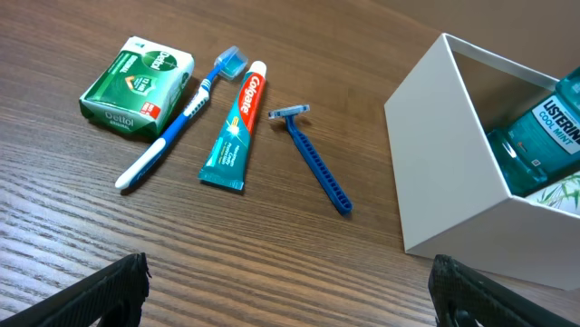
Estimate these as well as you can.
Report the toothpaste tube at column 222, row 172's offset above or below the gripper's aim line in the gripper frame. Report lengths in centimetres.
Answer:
3.3 centimetres down.
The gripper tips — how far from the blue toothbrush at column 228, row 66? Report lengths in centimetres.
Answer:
24.5 centimetres.
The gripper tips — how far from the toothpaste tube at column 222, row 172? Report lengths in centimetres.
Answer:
14.4 centimetres.
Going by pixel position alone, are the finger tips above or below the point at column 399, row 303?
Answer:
Above.
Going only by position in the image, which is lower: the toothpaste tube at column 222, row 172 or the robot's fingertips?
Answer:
The robot's fingertips.
